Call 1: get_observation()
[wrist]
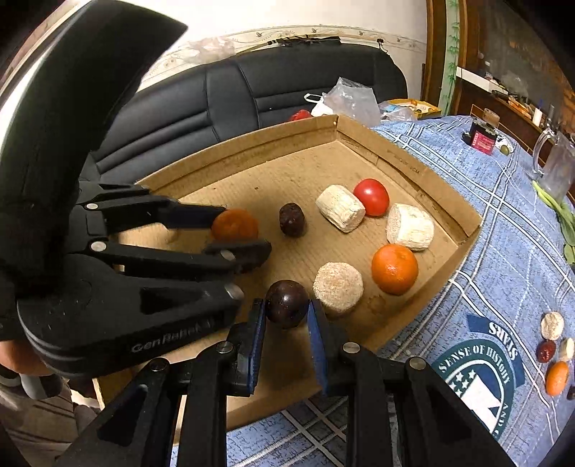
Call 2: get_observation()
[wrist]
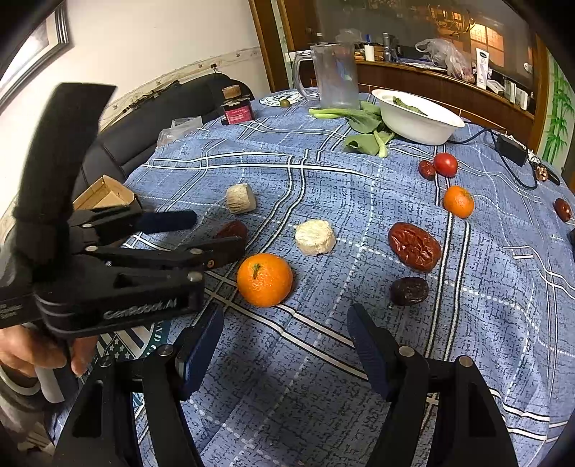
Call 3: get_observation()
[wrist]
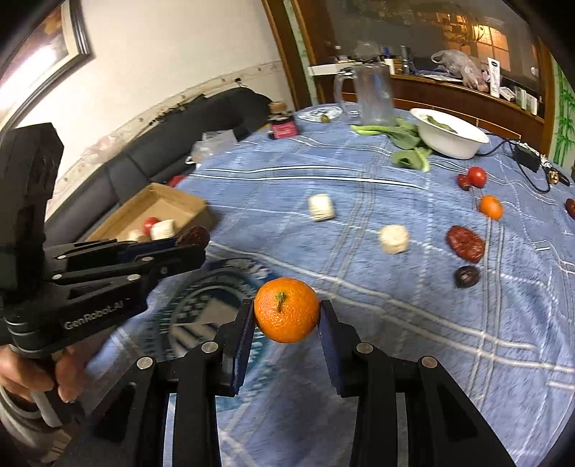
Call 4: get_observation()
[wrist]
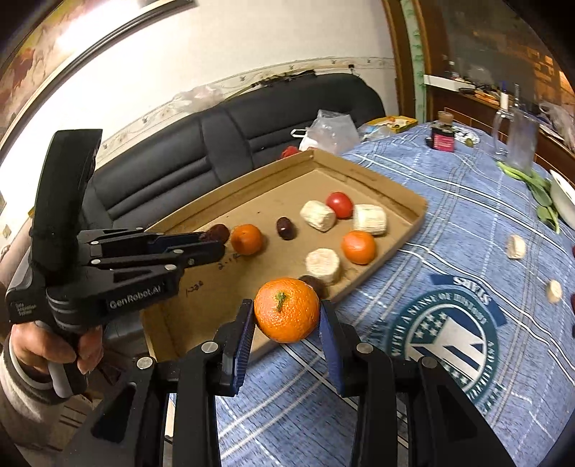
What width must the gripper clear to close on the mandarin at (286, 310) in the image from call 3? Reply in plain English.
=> Somewhere near 34 millimetres.
